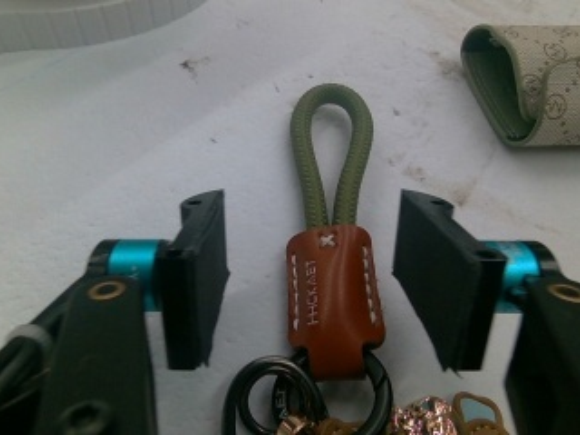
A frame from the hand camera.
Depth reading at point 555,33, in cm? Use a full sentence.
Measured from the camera, point 555,33 is 16.0 cm away.

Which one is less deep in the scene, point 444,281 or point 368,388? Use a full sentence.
When point 444,281 and point 368,388 are compared by distance to the camera, the closer is point 444,281.

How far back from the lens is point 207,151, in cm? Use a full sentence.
Point 207,151 lies at roughly 14.2 cm from the camera.

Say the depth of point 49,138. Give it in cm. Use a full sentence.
The camera's distance to point 49,138 comes out to 13.7 cm.

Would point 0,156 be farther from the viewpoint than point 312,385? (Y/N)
Y

